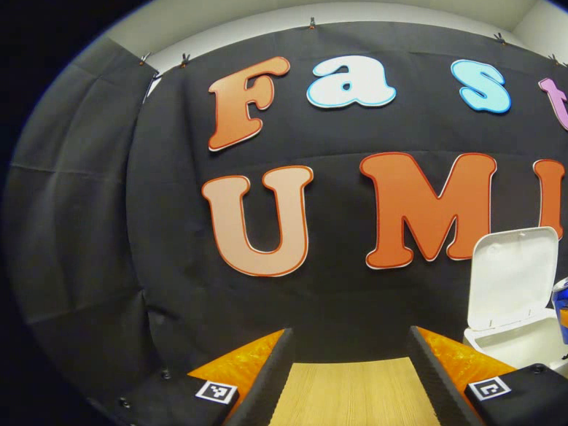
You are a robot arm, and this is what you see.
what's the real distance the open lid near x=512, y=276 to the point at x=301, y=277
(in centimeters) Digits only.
52
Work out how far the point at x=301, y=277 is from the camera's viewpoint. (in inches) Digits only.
24
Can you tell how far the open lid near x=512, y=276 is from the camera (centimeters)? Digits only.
24
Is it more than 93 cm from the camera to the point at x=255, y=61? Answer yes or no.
no
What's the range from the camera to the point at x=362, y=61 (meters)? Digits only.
0.53
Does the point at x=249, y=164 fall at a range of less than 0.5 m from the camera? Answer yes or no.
no
